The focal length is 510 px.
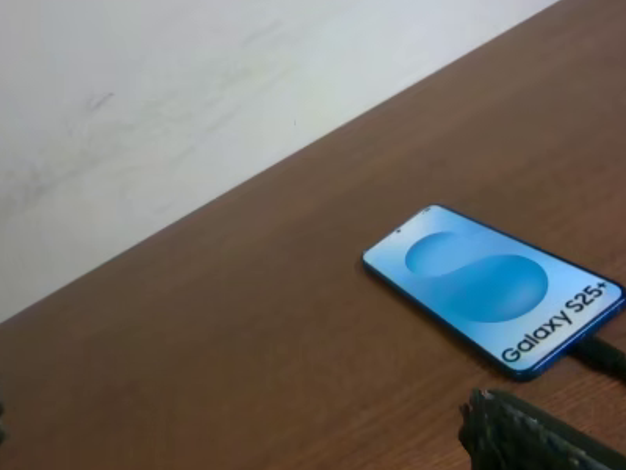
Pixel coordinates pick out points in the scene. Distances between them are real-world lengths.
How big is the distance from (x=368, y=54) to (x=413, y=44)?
5.7 centimetres

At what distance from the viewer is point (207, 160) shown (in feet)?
2.006

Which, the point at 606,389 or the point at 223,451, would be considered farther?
the point at 223,451

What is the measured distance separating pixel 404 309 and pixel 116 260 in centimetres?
41.8

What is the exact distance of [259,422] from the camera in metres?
0.328

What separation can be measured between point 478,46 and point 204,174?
371 millimetres

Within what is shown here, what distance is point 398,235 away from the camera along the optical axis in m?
0.407

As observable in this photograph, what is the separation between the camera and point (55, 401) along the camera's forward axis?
0.440m

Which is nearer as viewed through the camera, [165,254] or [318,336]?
[318,336]

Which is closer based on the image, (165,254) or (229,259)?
(229,259)

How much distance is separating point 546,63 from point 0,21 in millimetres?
559

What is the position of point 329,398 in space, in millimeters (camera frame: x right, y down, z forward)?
(9, 102, 320)

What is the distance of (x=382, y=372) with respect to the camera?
0.320 meters

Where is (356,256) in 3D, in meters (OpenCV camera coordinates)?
(0.034, 0.017, 0.425)

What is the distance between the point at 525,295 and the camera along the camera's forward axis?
0.312 metres

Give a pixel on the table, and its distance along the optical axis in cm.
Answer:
(210,372), 38.5 cm

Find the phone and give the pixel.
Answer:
(495,289)

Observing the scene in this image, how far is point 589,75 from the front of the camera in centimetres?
48.8

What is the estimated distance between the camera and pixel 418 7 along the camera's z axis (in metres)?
0.607
